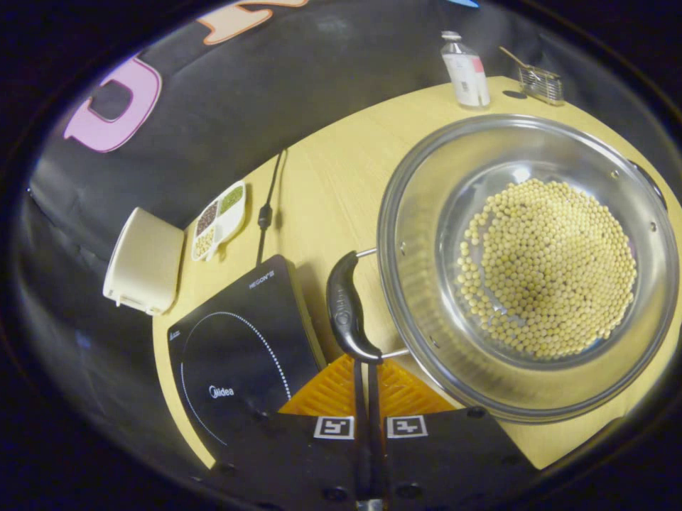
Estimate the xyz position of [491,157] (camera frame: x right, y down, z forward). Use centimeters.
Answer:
(14.2, -10.9, 16.5)

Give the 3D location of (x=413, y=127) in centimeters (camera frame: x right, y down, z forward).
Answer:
(10.9, -23.3, 29.6)

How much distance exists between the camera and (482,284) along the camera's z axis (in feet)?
0.53

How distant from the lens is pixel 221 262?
0.34m

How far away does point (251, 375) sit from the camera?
16.8 cm

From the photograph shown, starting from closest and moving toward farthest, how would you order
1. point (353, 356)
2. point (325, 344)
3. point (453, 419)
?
point (453, 419)
point (353, 356)
point (325, 344)

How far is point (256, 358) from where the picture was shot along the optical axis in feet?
0.57

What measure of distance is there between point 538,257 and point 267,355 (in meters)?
0.25

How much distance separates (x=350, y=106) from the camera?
0.37 m

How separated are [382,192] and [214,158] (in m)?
0.36

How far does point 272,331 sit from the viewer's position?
0.587ft

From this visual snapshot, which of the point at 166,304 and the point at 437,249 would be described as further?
the point at 166,304

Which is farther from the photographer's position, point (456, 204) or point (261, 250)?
point (261, 250)

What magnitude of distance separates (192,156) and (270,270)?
36.2cm

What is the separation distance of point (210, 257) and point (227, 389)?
262 millimetres

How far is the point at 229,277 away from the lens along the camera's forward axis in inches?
12.48

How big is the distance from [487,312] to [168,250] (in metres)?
0.57

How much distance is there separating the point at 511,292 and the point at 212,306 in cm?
29.9

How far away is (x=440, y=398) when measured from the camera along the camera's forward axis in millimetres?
78

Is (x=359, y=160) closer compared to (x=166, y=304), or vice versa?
(x=359, y=160)

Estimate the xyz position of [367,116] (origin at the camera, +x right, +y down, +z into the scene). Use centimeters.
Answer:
(4.5, -31.1, 36.6)

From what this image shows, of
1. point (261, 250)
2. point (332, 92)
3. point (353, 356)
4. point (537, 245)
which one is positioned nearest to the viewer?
point (353, 356)

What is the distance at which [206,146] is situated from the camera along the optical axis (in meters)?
0.34
